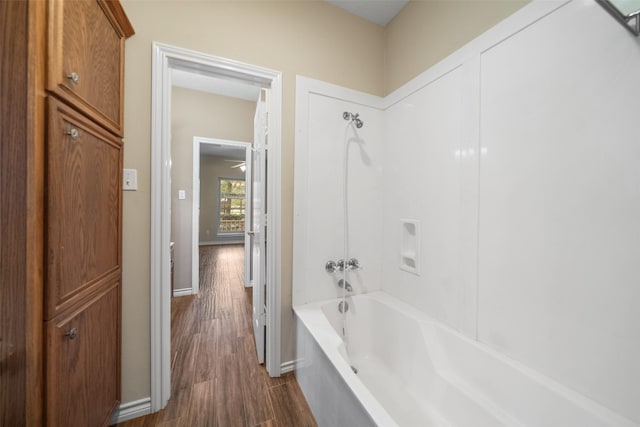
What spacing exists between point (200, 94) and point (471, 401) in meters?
3.94

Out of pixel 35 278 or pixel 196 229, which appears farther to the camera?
pixel 196 229

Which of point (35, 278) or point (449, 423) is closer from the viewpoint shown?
point (35, 278)

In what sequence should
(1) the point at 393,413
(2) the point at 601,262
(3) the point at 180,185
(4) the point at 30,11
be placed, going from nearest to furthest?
(4) the point at 30,11, (2) the point at 601,262, (1) the point at 393,413, (3) the point at 180,185

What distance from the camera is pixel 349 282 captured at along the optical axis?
178cm

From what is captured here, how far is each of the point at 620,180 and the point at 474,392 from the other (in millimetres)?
1061

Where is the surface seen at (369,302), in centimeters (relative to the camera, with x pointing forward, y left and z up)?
(176, -38, -68)

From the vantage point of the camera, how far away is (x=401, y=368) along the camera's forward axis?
1.47 m

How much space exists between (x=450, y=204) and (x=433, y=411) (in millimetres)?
1116

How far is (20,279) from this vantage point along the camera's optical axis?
2.19 feet

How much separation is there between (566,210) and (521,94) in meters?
0.54

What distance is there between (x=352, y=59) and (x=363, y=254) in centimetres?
153

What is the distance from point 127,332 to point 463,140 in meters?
2.12

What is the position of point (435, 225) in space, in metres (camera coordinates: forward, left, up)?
(1.45, -0.73, -0.08)

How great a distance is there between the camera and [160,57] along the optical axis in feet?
4.21

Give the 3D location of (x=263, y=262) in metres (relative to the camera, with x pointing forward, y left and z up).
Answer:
(1.65, 0.41, -0.35)

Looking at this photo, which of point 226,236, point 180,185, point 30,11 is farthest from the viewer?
point 226,236

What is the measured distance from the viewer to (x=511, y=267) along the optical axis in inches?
42.0

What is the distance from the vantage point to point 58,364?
30.3 inches

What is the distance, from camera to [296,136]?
5.23 feet

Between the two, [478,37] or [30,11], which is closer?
[30,11]

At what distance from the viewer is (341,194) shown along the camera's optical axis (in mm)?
1740

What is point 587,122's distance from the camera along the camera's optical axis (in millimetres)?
841
